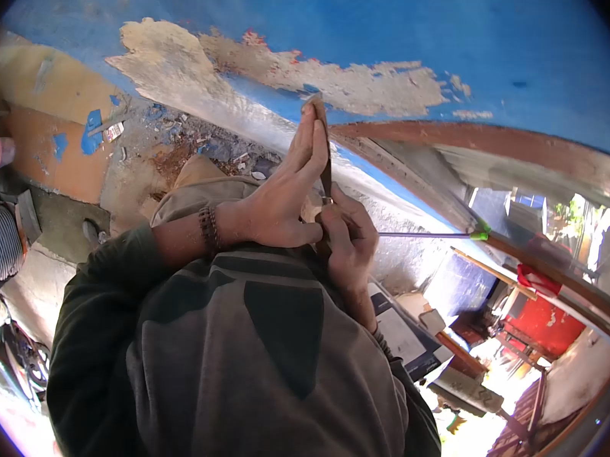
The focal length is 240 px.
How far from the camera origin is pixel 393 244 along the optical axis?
5.455 ft

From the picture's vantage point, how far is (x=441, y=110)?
136mm

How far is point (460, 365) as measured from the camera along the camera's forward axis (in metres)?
1.207

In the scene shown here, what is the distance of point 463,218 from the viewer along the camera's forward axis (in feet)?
2.005

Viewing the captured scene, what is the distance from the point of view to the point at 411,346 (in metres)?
1.049

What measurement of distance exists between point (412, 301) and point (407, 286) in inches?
5.72

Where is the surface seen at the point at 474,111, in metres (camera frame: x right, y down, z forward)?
(0.111, -0.075, 0.110)

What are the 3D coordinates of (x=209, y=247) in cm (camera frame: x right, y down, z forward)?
(-10.0, 2.0, 23.3)

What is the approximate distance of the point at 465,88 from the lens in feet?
0.310

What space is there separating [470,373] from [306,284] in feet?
6.131

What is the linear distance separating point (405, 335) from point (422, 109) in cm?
128.4

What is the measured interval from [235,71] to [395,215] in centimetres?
151.4

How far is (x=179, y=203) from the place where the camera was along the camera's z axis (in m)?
0.377

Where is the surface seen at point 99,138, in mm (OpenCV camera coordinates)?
(-1046, -446, 779)

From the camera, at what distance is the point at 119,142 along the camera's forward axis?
2.724ft

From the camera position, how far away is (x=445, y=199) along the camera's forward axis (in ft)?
1.727
